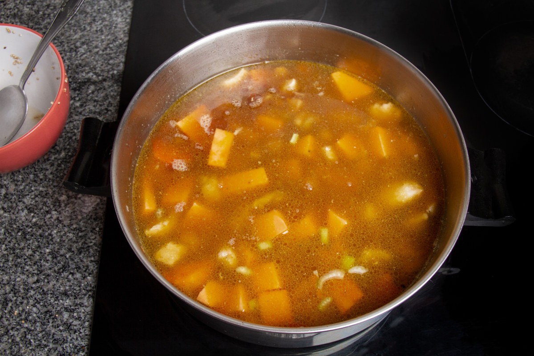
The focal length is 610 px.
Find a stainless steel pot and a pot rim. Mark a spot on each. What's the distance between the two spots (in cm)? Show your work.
Stainless steel pot: pixel (305, 50), depth ≈ 50.9 cm
Pot rim: pixel (326, 326), depth ≈ 37.0 cm
Gap in the image plane ≈ 19.6 cm
Depth gap = 50.9 − 37.0 = 13.9 cm
Total distance = √(gap in the image plane² + depth gap²) = √(19.6² + 13.9²) = 24.0 cm
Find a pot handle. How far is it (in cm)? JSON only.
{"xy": [92, 158], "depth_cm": 43.0}
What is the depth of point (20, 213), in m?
0.486
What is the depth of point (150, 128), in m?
0.491
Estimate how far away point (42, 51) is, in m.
0.480
